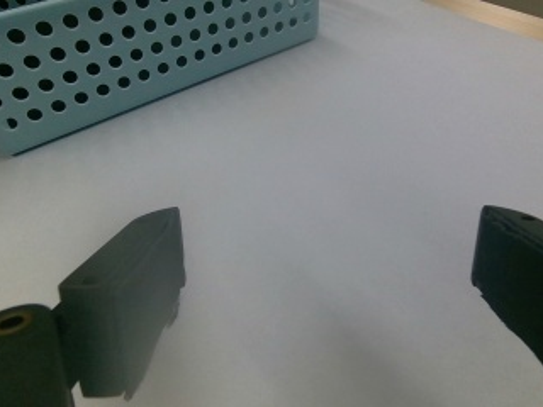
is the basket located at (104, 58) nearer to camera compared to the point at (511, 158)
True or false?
false

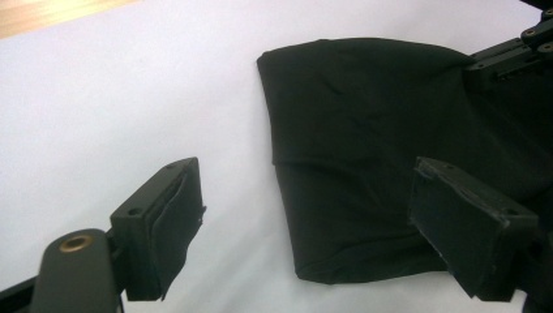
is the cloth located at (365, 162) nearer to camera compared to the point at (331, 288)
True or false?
false

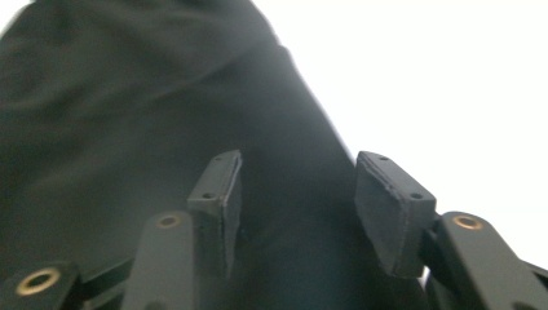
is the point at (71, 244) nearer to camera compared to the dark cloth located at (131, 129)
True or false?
true

